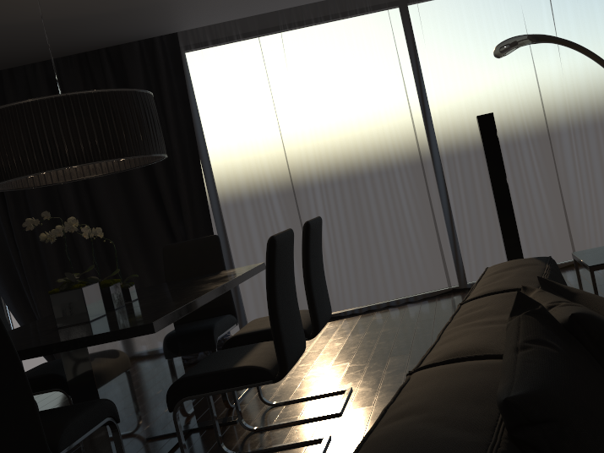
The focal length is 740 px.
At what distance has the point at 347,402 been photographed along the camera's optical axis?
12.6 feet

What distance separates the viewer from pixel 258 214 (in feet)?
20.7

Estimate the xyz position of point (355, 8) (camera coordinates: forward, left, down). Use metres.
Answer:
(6.13, -0.44, -1.81)

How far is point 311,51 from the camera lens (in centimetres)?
615

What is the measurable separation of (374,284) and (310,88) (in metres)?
1.72

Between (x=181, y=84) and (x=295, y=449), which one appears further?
(x=181, y=84)

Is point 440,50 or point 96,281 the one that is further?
point 440,50

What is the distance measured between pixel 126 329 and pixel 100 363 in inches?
23.1

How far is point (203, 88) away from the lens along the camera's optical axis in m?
6.31

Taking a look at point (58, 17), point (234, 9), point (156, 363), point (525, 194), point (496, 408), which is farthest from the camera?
point (525, 194)

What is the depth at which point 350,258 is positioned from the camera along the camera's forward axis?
246 inches

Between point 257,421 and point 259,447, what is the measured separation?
430mm

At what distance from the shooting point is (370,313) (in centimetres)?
622

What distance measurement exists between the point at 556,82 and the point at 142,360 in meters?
4.09

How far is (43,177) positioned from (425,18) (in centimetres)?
365

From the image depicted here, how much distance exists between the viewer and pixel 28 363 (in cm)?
672

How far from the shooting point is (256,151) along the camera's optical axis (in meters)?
6.26

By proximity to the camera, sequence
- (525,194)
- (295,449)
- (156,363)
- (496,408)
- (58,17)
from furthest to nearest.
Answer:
(525,194) > (58,17) > (156,363) > (295,449) > (496,408)

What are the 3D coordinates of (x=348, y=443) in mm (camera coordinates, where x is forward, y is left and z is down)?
(3256, -204, 941)

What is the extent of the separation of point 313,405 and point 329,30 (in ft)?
11.1

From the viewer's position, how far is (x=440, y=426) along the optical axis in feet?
3.98

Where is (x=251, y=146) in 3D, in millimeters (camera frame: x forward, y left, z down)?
(6310, 413, -667)

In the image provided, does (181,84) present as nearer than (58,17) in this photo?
No
